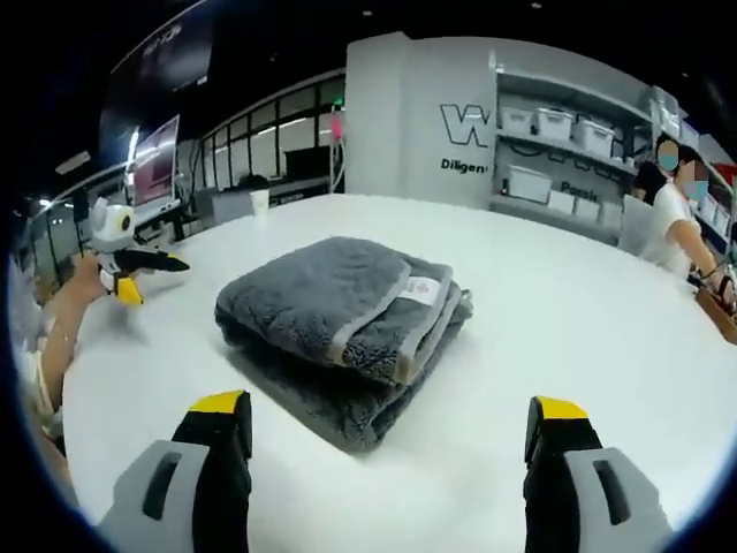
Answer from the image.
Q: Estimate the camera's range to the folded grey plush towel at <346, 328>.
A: ~0.13 m
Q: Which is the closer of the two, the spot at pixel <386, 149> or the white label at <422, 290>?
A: The white label at <422, 290>
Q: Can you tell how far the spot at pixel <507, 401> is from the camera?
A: ~0.16 m
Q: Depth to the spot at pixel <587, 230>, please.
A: ~1.70 m
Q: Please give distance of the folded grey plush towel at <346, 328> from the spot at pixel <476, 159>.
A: ~2.57 m
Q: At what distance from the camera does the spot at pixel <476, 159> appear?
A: ~2.10 m
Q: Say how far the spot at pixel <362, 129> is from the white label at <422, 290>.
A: ~2.71 m
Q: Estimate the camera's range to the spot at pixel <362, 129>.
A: ~2.26 m
